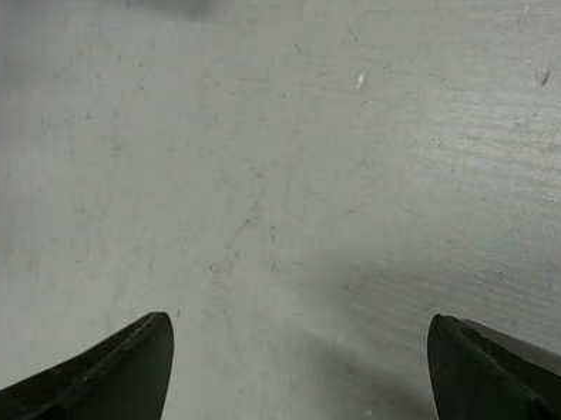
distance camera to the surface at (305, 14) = 7.4 in
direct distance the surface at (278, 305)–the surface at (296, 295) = 0.3 in
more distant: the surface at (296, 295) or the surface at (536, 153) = the surface at (296, 295)
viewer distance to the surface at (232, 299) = 7.9 in
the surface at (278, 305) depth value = 7.4 in
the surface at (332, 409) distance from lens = 6.7 in
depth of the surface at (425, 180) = 6.1 in
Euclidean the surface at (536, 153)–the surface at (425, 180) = 1.2 in
